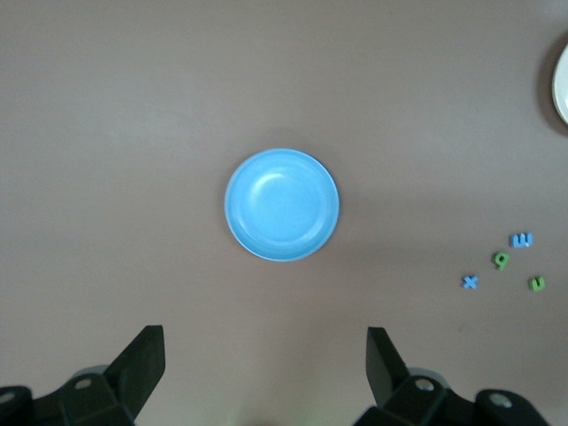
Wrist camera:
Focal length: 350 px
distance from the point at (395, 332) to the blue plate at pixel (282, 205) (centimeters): 34
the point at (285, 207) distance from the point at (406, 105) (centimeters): 28
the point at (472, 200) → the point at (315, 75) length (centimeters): 37
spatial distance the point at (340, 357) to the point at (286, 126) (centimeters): 46
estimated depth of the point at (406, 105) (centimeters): 61
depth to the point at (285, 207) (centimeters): 63
